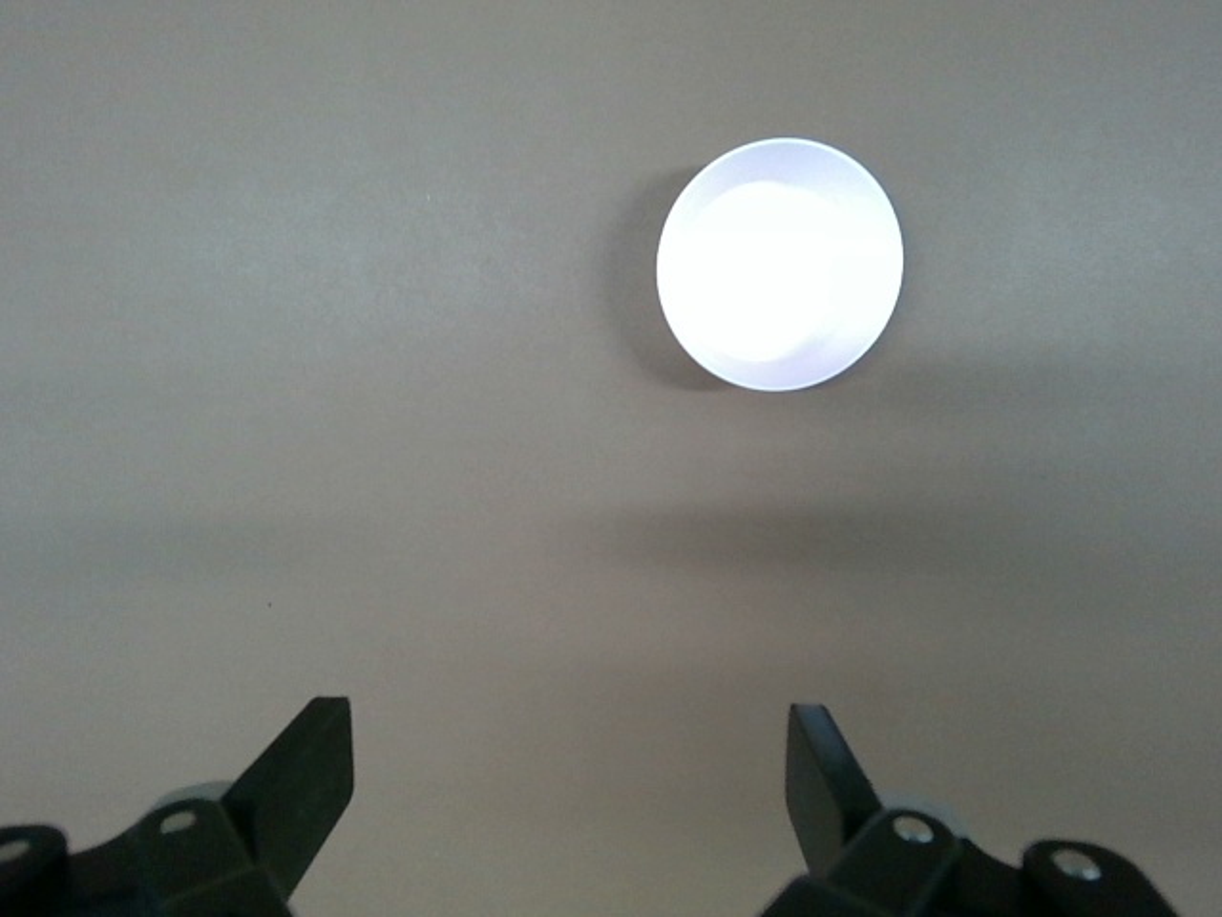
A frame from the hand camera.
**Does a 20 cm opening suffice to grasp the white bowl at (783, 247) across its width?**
yes

